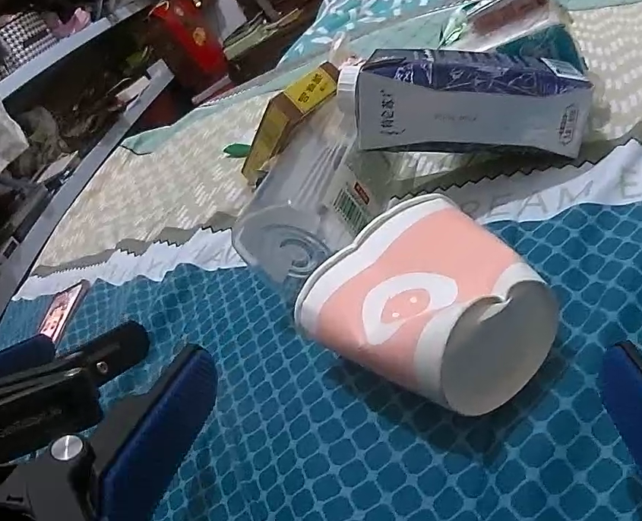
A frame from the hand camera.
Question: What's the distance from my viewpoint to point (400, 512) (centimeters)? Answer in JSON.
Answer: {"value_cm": 15}

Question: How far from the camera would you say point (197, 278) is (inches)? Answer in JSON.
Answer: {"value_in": 14}

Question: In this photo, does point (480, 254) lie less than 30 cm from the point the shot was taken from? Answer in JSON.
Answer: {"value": true}

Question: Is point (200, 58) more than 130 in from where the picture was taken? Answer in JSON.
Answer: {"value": false}

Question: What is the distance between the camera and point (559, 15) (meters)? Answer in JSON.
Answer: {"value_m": 0.22}

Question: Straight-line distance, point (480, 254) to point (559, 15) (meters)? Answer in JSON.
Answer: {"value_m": 0.17}

